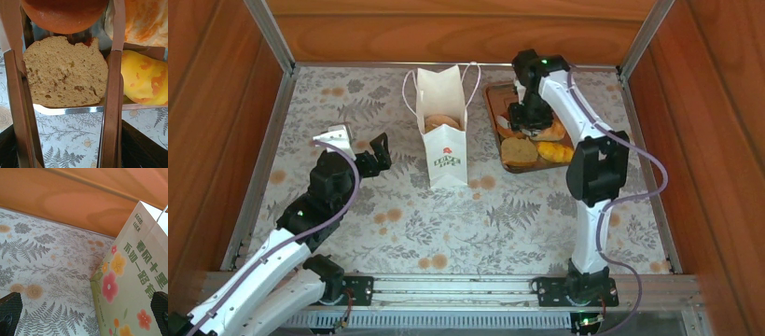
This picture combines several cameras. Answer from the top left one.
### Please report the left/right offset of the yellow-and-orange toy croissant @ column 150, row 80 from the gripper.
Right 3.8 inches

### Which vertical adjustment, up or down in the camera picture, aims the jaws straight at the pale orange twisted pastry @ column 152, row 14?
Up

### Still short of the pale orange twisted pastry @ column 152, row 14 after the jaws advance 4.6 inches straight ahead? True or false?
False

### Distance of the brown rectangular tray @ column 69, row 109 from the gripper fingertips?
About 4.9 inches

### Along the approach vector, what's the offset from the TCP to the flat tan toy bread slice @ column 65, row 74?
About 3.7 inches

### The pale orange twisted pastry @ column 152, row 14 is on the left or the right of the end effector?
Right

### Lateral shift needed to align the end effector with the flat tan toy bread slice @ column 65, row 74?
Left 0.1 inches

### Distance the end effector must still advance to draw even with the yellow-and-orange toy croissant @ column 150, row 80?
About 3.3 inches

